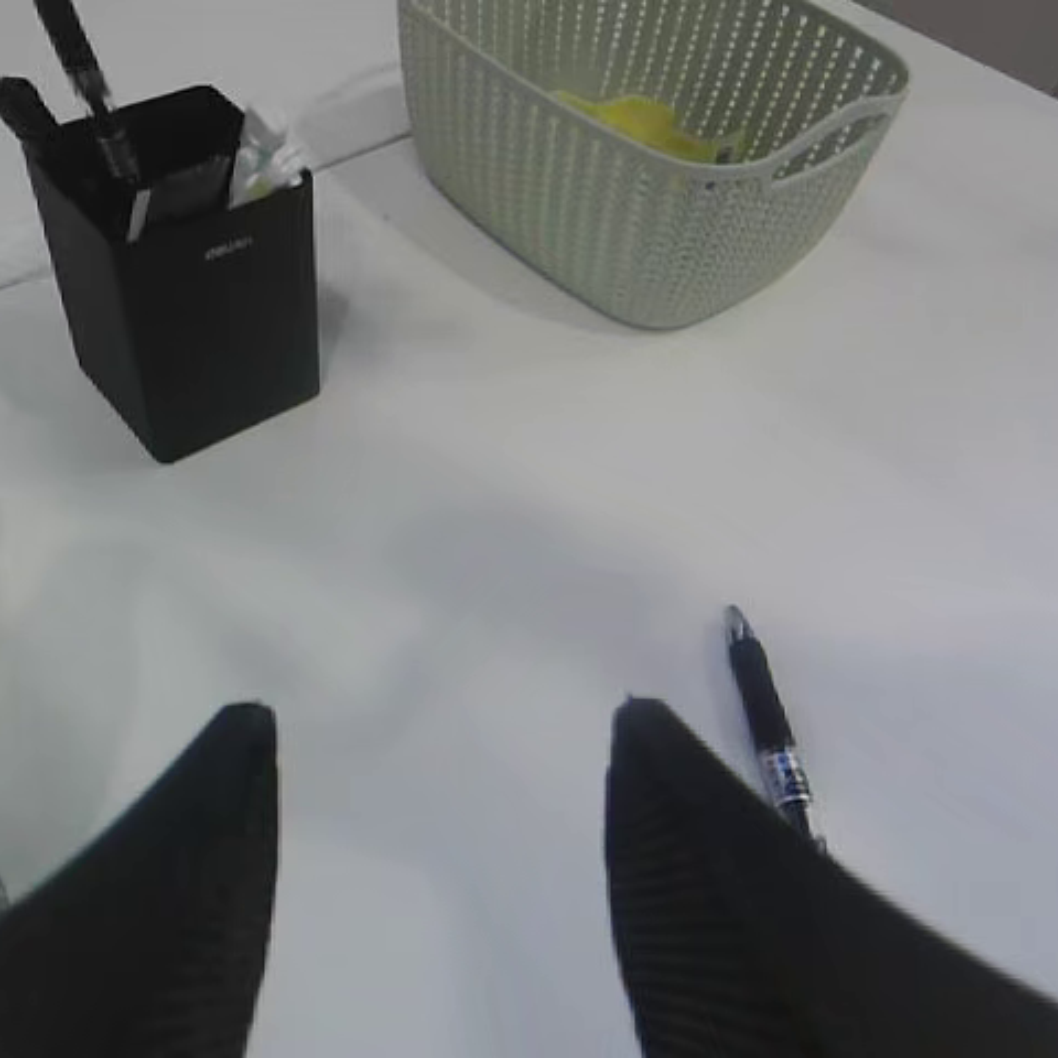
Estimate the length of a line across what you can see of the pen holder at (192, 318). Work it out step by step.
Real size: about 12.7 cm
Edges: (147, 100), (239, 431)
Size in the image = sqrt((239 - 147)^2 + (431 - 100)^2) = 344 px
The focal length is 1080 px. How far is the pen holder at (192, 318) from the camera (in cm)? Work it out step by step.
Distance = focal length * real size / size in the image = 1080 * 12.7 / 344 = 39.9 cm
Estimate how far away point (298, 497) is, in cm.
41.4
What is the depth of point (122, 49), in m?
0.63
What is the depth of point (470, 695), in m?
0.36
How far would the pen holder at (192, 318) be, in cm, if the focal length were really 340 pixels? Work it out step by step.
Distance = focal length * real size / size in the image = 340 * 12.7 / 344 = 12.6 cm
